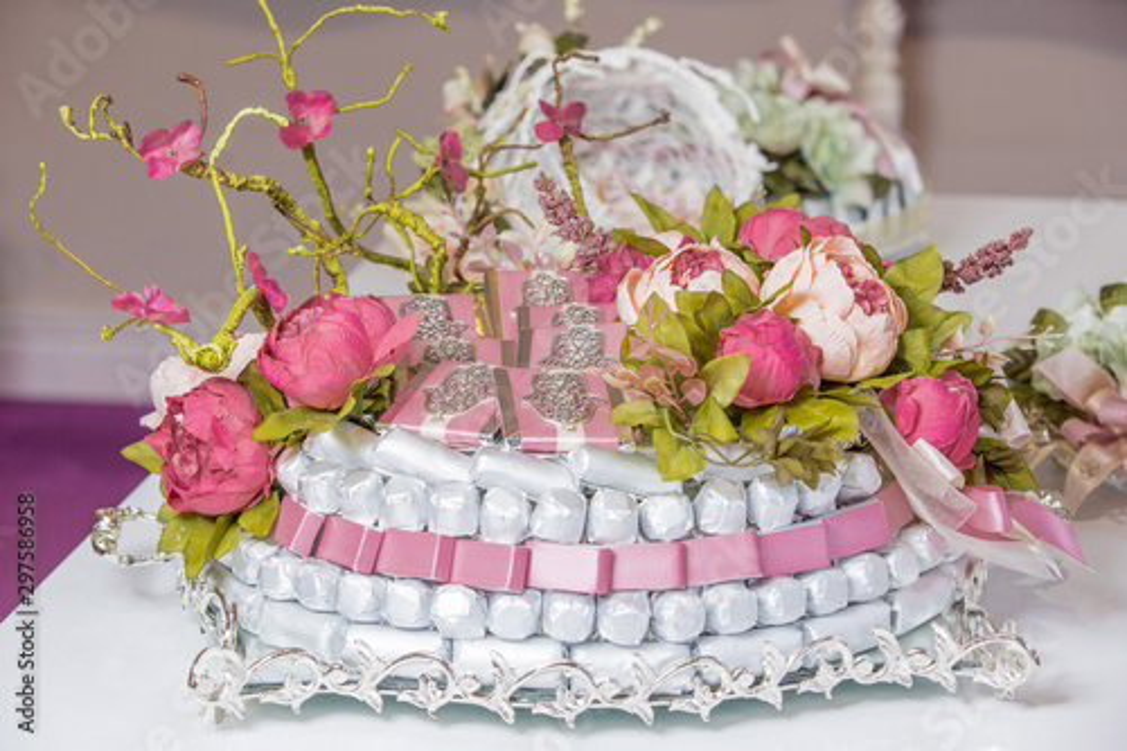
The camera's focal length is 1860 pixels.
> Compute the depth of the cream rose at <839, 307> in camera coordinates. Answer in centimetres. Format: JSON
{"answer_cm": 91.8}
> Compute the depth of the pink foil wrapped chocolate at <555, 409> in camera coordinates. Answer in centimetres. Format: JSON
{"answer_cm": 93.3}
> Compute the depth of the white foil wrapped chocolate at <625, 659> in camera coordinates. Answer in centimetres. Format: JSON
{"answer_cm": 89.5}
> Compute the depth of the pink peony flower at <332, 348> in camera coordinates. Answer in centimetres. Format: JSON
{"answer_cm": 92.3}
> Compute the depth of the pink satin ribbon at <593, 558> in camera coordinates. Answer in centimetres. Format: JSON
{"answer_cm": 88.6}
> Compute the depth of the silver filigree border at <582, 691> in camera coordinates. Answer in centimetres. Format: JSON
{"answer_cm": 89.6}
